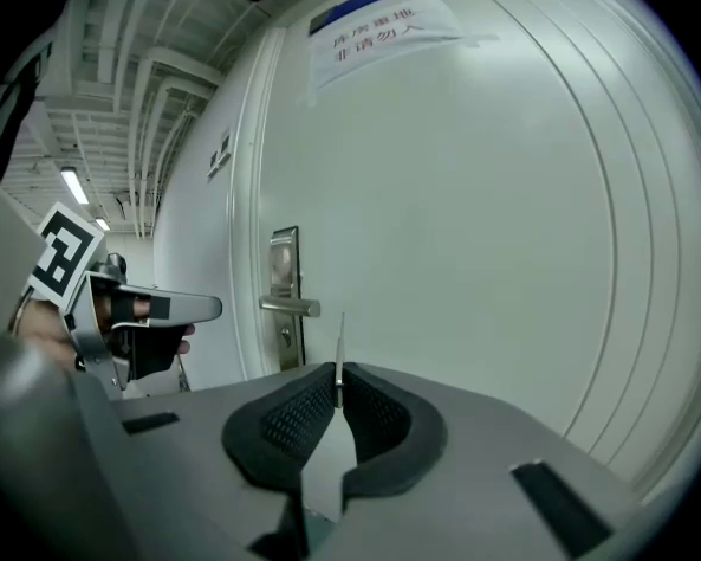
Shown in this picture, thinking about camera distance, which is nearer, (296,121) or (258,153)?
(296,121)

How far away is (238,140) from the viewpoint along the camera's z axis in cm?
35.4

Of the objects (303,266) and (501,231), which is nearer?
(501,231)

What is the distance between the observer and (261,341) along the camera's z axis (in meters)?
0.39

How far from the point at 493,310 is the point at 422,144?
0.694 feet

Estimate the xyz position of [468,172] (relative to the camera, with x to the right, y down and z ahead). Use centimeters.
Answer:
(13.4, -12.0, 16.3)

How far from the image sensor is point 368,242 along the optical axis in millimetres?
235

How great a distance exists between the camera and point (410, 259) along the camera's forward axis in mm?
209

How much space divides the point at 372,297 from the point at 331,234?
0.11 m

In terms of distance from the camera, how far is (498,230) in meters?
0.16

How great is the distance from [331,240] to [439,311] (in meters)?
0.18

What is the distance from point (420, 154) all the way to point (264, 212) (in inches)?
12.53

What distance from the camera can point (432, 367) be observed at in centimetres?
20.4

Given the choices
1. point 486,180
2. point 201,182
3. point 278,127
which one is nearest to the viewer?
point 486,180

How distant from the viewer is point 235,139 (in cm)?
35.7

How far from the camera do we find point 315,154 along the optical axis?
0.872ft

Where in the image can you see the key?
(341, 340)

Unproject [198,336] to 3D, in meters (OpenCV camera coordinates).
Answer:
(-0.823, 0.311, 0.763)
